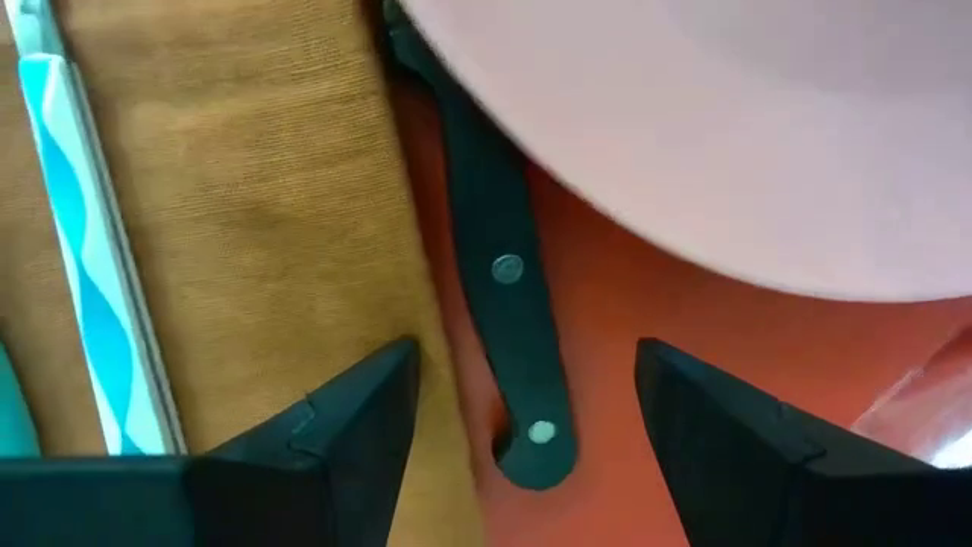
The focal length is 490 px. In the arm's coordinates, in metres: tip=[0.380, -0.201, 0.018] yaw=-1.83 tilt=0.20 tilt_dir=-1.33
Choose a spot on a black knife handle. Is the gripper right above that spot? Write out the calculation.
Black knife handle: at (509, 327)
Spot straight below the gripper: (530, 357)
Offset right in the picture ≈ -0.004 m
Offset up in the picture ≈ 0.007 m
Picture right, in the arm's axes = (cos(yaw), sin(yaw)) = (cos(-1.83), sin(-1.83)) = (-0.256, -0.967)
Picture up, in the arm's axes = (-sin(yaw), cos(yaw)) = (0.967, -0.256)
Move = offset right · picture right + offset up · picture up = -0.004 · (-0.256, -0.967) + 0.007 · (0.967, -0.256) = (0.008, 0.002) m
Goal = tip + move = (0.380, -0.201) + (0.008, 0.002) = (0.388, -0.199) m
Distance to move = √(0.008² + 0.002²) = 0.008 m
Lined up (within 0.02 m)? 0.008 < 0.02, so yes
